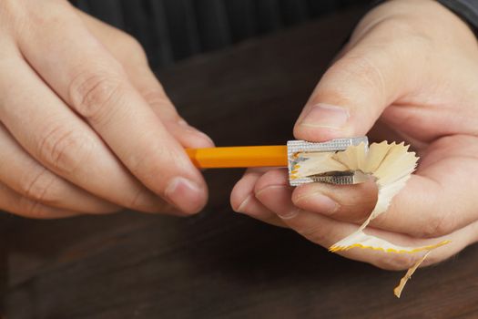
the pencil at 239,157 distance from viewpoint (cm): 28.4
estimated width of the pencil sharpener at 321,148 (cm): 1.2
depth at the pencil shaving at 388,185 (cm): 27.0
